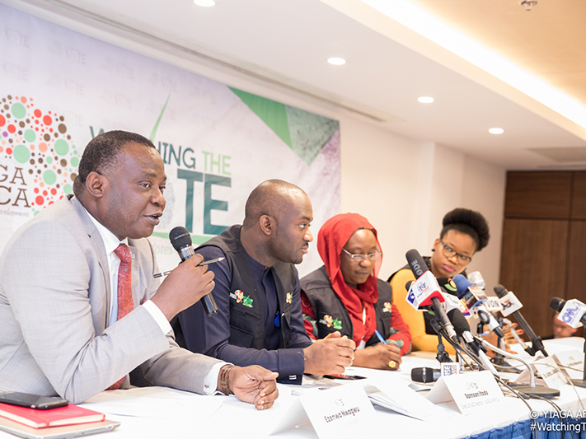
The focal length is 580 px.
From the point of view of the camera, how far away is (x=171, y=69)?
152 inches

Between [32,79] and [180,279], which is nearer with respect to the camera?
[180,279]

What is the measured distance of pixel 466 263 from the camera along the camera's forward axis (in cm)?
377

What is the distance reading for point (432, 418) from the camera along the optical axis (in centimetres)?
162

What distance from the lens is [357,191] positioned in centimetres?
547

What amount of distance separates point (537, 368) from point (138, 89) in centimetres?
276

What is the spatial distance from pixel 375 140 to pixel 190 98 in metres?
2.29

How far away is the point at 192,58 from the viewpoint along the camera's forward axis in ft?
12.8

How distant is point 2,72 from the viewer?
300 centimetres

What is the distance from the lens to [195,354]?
1.85 metres

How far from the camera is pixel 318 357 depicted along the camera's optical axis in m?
1.98

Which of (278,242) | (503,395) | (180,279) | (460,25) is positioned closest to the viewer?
(180,279)

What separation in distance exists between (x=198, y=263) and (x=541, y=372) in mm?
1414

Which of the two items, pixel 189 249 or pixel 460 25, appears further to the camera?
pixel 460 25

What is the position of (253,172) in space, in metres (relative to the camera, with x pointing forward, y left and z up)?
(4.44, 0.30, 0.36)

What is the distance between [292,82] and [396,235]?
233 centimetres

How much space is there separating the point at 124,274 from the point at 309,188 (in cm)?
328

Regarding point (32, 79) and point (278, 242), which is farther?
point (32, 79)

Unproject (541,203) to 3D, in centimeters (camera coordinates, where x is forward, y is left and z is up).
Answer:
(770, -328, 22)

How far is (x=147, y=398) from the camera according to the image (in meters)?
1.60

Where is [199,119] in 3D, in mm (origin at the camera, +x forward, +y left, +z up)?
(4032, 645, 696)

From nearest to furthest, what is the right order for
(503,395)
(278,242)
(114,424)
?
(114,424), (503,395), (278,242)

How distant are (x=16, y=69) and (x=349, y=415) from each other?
258 cm
